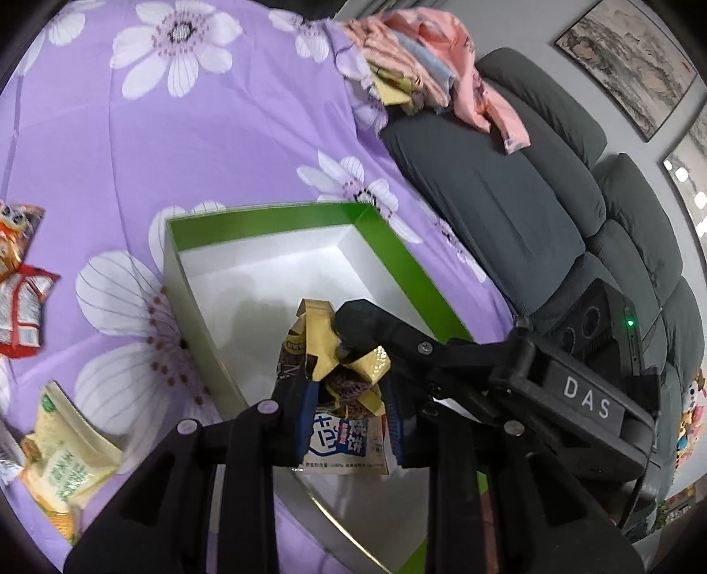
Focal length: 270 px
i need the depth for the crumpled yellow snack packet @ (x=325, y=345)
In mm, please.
Approximately 105 millimetres.

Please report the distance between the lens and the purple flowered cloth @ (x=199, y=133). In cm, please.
About 27.9 centimetres from the camera.

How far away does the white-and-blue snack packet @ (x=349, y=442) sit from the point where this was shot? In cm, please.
The camera is 17.5 centimetres from the white-and-blue snack packet @ (x=349, y=442).

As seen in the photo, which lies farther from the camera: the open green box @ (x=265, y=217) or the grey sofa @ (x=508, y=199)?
the grey sofa

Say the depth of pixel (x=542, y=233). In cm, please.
59.8 centimetres.

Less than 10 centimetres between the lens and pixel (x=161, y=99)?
No.

